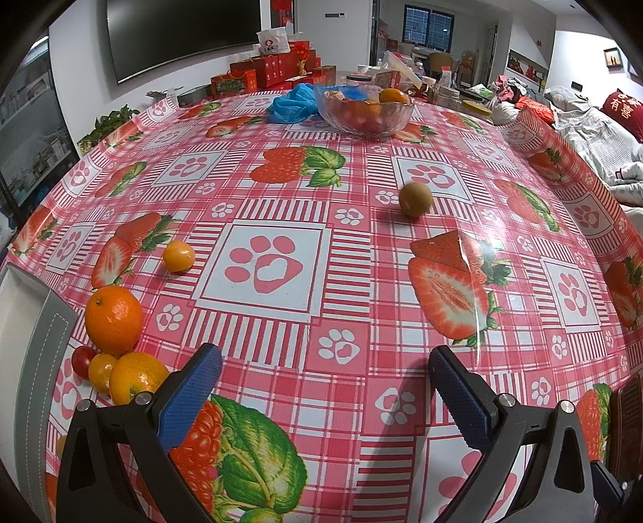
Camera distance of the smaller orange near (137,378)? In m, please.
0.077 meters

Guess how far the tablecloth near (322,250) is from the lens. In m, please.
0.154 meters

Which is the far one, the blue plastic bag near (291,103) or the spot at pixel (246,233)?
the blue plastic bag near (291,103)

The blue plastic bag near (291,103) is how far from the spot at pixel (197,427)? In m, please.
0.369 meters

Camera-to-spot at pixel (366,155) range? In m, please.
0.232 meters

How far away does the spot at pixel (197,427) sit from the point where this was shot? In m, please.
0.091 meters

